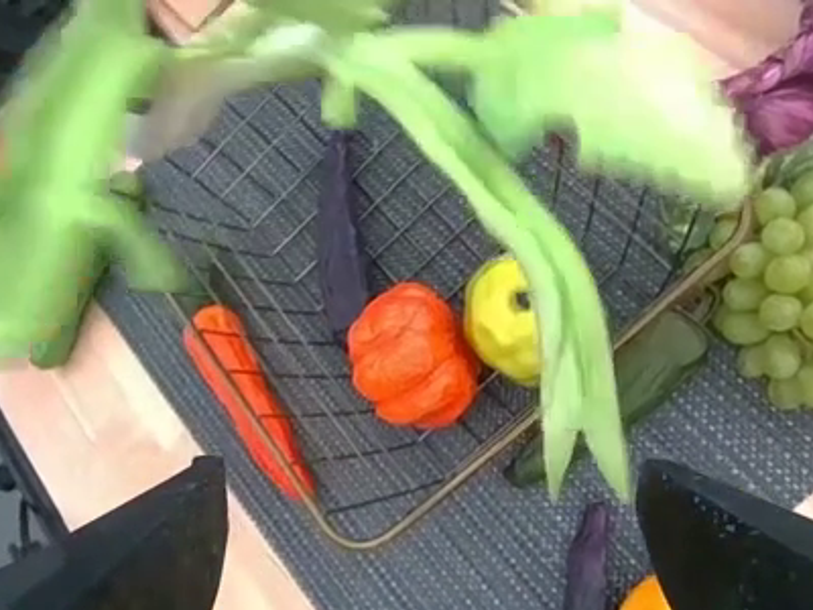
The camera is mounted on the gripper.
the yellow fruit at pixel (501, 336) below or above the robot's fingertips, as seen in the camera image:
above
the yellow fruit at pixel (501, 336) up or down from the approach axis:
down
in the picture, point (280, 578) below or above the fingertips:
below
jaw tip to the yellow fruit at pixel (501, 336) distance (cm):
23.2
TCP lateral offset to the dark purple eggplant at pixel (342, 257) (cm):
left 3.4
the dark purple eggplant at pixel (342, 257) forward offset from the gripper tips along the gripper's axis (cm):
33.1
